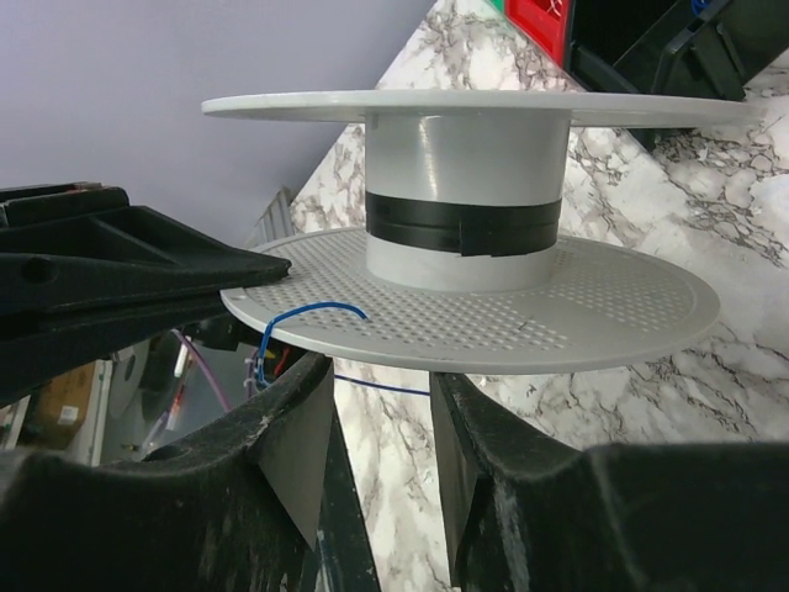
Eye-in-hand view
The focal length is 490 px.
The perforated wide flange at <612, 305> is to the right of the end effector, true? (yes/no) yes
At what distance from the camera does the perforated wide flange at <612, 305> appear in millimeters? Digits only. 171
